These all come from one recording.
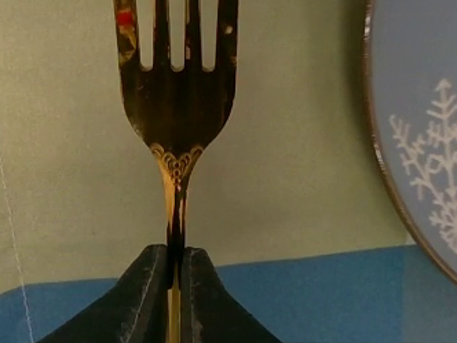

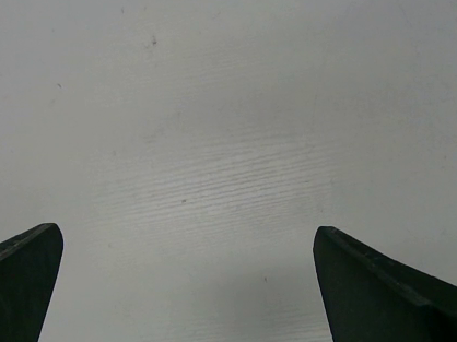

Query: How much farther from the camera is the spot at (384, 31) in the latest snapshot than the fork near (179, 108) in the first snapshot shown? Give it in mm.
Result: 234 millimetres.
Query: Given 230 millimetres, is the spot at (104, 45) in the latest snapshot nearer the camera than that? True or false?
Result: False.
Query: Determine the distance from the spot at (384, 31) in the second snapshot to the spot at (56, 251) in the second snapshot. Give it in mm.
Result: 322 millimetres.
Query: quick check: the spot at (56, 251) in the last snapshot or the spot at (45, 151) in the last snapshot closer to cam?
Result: The spot at (56, 251) in the last snapshot.
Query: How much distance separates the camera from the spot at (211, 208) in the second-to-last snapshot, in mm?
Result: 176 millimetres.
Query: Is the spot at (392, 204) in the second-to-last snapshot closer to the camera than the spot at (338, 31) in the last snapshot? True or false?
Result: True.
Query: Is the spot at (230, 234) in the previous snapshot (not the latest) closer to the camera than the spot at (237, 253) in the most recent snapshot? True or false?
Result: True.
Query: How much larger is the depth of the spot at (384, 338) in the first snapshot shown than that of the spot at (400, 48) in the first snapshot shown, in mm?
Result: 41 millimetres.
